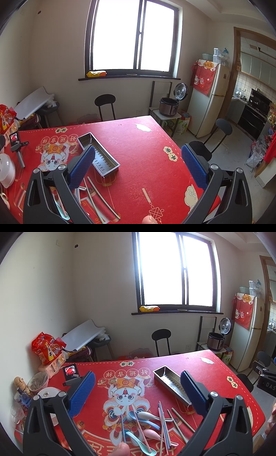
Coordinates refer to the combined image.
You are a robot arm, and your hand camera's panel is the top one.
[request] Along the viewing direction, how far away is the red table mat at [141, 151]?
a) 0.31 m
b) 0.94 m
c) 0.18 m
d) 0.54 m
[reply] d
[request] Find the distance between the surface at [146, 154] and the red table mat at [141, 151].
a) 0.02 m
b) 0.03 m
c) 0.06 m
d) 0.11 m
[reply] b
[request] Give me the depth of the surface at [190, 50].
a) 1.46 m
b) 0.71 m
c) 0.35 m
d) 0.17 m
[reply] a
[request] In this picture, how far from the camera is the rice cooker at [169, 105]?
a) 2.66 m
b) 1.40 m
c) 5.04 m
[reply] b
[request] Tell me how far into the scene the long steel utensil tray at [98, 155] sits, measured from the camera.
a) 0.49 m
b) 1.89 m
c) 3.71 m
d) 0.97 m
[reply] a
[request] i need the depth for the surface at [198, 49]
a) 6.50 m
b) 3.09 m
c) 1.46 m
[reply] c
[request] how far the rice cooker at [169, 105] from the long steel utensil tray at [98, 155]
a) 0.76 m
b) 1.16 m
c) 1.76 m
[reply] b
